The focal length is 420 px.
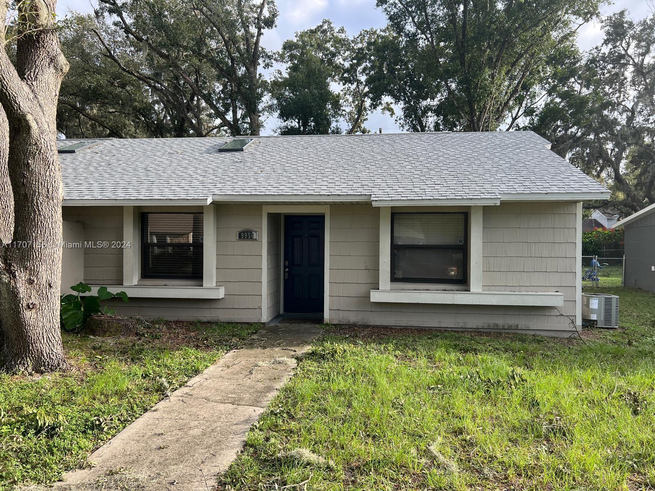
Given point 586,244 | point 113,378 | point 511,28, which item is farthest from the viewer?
point 586,244

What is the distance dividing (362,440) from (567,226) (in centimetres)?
549

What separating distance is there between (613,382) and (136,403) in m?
4.66

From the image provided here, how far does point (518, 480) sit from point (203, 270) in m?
5.98

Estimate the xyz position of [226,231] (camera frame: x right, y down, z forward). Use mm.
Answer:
(-1802, -253, 7492)

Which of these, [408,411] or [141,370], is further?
[141,370]

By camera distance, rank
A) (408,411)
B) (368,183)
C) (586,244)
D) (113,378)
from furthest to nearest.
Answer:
(586,244) > (368,183) > (113,378) > (408,411)

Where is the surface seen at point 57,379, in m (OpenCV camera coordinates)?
(-2.83, 1.41, 4.39)

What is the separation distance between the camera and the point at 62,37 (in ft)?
61.2

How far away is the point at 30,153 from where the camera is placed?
15.1ft

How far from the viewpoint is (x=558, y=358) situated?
5.23 metres

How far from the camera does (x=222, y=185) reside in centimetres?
743

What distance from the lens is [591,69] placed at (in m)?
21.8

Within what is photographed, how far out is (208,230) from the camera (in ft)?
24.2

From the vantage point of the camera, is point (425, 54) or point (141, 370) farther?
point (425, 54)

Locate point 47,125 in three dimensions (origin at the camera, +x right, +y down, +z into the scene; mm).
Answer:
(-3222, -1377, 4805)

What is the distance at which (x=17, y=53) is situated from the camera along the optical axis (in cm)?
494

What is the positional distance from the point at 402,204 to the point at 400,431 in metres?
4.03

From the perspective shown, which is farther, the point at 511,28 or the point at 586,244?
the point at 586,244

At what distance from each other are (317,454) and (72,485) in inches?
60.9

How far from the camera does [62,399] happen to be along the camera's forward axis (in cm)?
383

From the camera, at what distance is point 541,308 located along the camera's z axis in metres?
6.93

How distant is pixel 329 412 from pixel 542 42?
20.2 m
